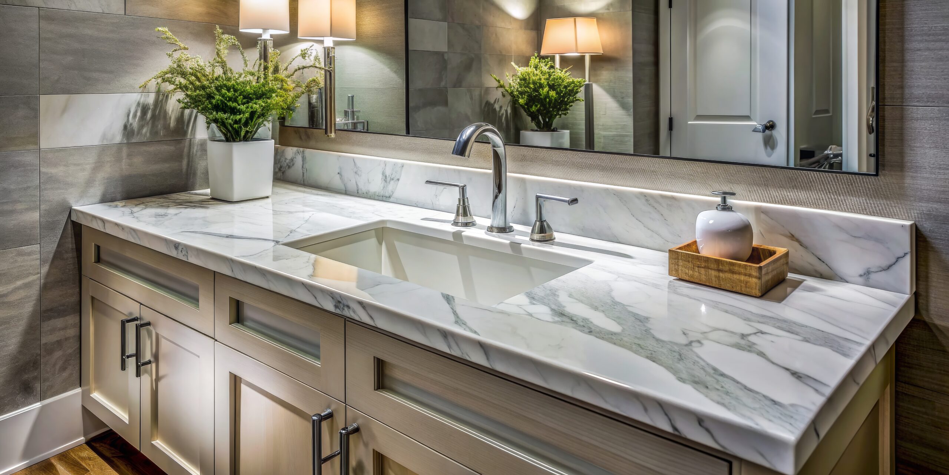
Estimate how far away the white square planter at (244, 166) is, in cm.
181.5
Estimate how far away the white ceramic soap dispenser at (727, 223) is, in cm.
99.3
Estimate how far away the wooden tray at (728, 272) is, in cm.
99.7
